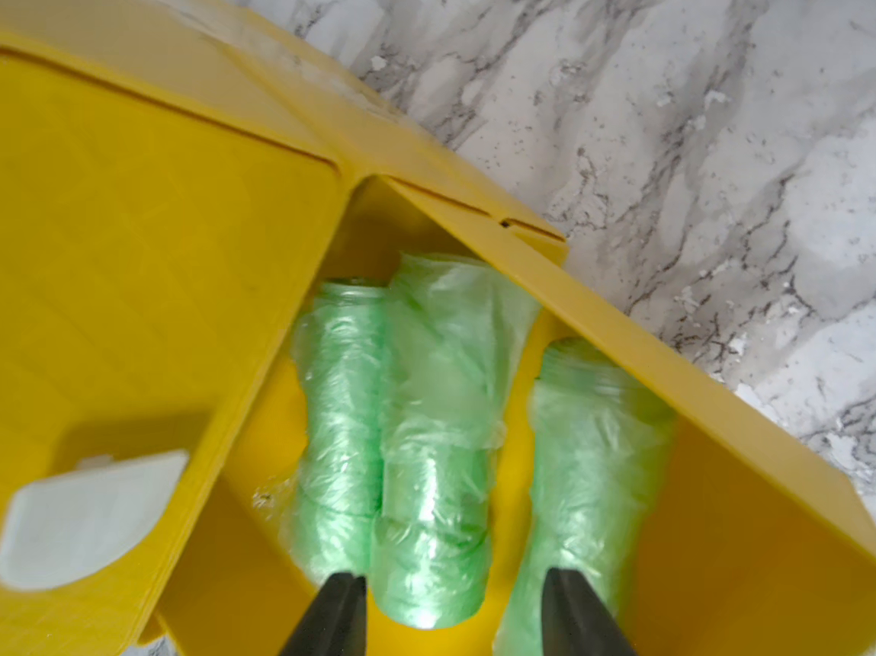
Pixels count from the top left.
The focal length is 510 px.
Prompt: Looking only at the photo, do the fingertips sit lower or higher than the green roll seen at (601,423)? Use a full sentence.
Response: The fingertips are lower in the photo.

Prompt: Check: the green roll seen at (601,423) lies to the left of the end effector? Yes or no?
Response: No

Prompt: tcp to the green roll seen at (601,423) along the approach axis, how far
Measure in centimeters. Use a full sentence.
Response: Along the tool axis, the green roll seen at (601,423) sits beyond the tool tip by 4.4 centimeters.

